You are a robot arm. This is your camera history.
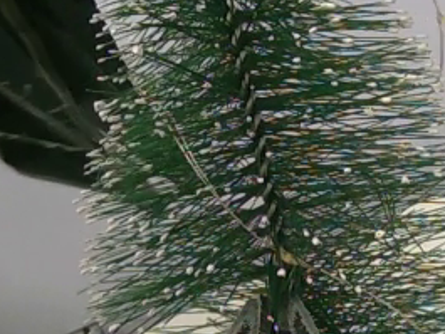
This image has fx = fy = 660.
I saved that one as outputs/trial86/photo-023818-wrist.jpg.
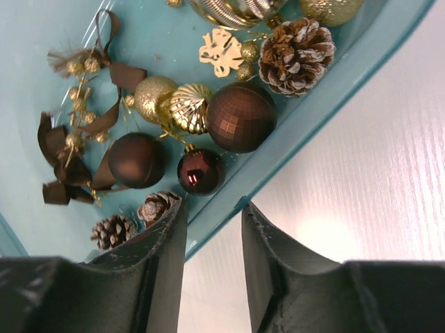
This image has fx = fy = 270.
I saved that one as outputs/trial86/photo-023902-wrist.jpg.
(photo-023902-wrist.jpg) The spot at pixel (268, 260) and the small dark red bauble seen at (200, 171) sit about 4.9 in from each other.
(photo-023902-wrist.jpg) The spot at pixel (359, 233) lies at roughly 7.3 in from the camera.
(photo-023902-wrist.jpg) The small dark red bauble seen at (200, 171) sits 7.5 in from the camera.
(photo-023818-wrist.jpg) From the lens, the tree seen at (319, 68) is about 5.7 in away.
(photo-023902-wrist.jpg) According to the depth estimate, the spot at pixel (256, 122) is 6.4 in from the camera.
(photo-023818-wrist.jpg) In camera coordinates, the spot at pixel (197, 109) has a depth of 5.7 in.
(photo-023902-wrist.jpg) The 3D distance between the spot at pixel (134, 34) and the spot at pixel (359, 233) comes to 9.6 in.
